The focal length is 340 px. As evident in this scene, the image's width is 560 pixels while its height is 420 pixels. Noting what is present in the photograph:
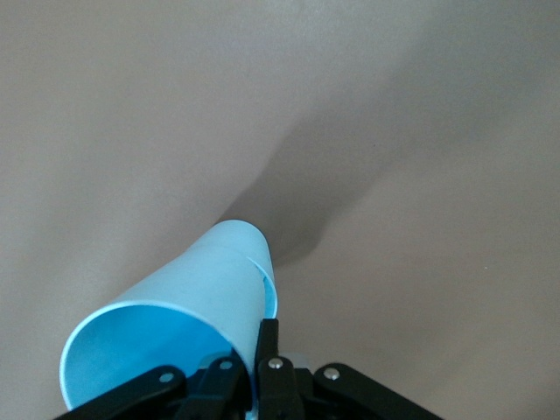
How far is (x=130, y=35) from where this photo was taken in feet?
0.776

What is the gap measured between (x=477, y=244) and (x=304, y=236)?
145mm

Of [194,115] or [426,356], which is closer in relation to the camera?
[194,115]

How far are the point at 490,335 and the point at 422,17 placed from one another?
0.275 metres

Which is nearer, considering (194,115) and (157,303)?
(157,303)

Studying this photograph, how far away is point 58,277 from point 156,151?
145 mm

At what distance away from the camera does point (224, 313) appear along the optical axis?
12.4 cm

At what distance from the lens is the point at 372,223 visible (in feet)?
0.904

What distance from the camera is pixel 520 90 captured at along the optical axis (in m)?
0.245

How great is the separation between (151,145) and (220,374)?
0.198m

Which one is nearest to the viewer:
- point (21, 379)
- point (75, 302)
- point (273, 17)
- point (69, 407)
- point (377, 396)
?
point (377, 396)

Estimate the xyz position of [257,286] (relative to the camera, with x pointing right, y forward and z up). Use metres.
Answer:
(-0.012, 0.171, -0.038)

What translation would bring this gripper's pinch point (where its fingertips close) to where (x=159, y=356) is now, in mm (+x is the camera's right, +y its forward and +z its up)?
(-52, 8, -14)

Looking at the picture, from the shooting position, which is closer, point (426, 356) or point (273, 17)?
point (273, 17)

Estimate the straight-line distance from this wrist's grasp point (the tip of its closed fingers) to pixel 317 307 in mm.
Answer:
143

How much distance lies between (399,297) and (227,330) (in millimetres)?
219

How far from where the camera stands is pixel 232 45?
0.238 m

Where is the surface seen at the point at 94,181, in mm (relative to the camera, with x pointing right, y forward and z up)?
(-149, 267, 24)

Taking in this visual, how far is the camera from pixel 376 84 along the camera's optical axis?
9.63 inches

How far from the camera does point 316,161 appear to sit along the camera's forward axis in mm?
261

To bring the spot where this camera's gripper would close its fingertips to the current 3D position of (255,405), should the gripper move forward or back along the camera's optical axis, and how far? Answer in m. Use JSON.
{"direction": "back", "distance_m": 0.044}

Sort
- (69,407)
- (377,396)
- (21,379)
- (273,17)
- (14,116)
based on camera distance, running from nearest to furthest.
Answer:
1. (377,396)
2. (69,407)
3. (273,17)
4. (14,116)
5. (21,379)

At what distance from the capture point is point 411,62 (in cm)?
24.0

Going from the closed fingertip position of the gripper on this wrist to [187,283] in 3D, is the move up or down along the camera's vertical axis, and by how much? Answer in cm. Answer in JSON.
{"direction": "up", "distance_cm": 3.2}

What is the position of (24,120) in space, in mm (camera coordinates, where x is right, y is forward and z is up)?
(-195, 254, 69)

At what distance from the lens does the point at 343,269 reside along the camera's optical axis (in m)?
0.288

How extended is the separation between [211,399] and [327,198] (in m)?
0.196
